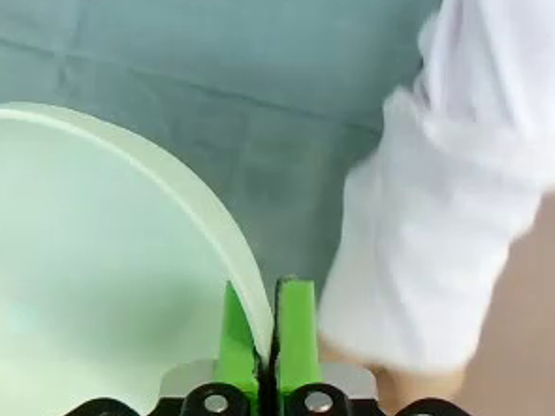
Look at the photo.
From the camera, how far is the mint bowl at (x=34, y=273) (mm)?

167 millimeters

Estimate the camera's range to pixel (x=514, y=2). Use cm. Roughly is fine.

22 centimeters

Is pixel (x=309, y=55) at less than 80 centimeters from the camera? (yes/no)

yes

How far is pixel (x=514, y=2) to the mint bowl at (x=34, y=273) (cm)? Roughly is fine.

17 centimeters

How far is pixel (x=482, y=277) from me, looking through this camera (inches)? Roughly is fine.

11 inches

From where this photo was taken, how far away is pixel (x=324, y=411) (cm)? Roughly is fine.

11 centimeters

